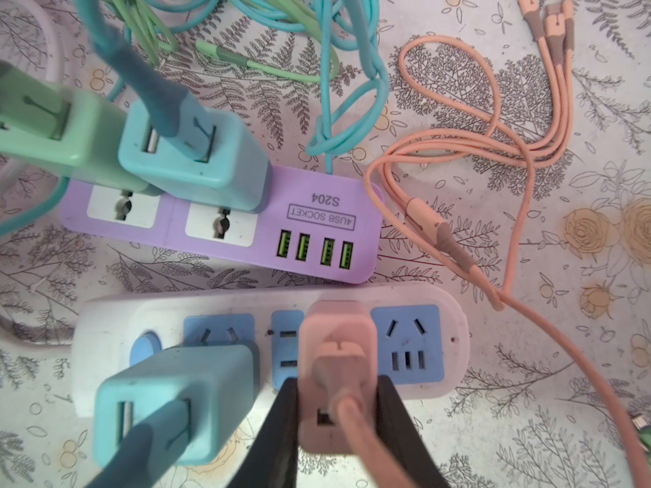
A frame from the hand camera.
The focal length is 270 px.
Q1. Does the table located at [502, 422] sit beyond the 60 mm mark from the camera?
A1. yes

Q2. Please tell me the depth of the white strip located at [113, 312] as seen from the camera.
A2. Close to 138 mm.

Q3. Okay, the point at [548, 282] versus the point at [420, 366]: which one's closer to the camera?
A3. The point at [420, 366] is closer.

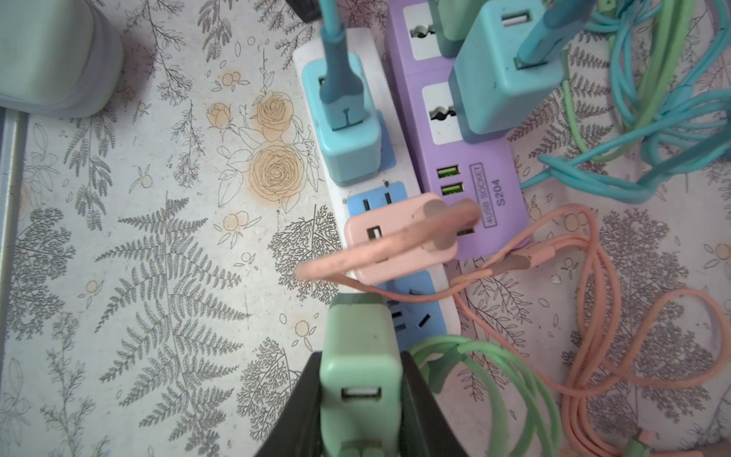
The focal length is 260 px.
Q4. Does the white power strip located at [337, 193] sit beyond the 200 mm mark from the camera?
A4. no

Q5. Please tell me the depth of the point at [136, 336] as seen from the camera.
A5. Close to 167 mm.

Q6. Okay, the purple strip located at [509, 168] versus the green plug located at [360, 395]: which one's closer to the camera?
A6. The green plug is closer.

